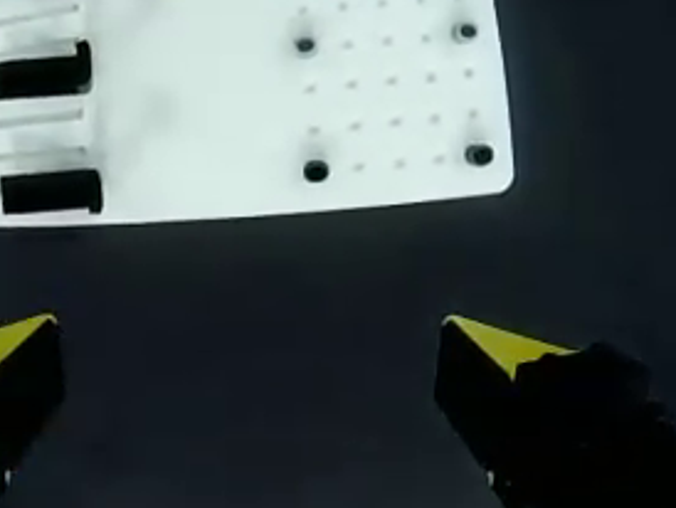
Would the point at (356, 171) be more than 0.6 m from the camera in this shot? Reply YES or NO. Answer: NO
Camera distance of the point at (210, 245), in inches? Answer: Somewhere near 10.4 in.
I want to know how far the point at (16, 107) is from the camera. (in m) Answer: 0.241 m.
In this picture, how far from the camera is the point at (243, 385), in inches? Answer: It's roughly 11.1 in from the lens.
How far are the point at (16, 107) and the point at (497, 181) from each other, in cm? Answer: Looks like 26.2 cm.
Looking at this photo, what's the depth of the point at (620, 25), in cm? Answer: Close to 24.5 cm.
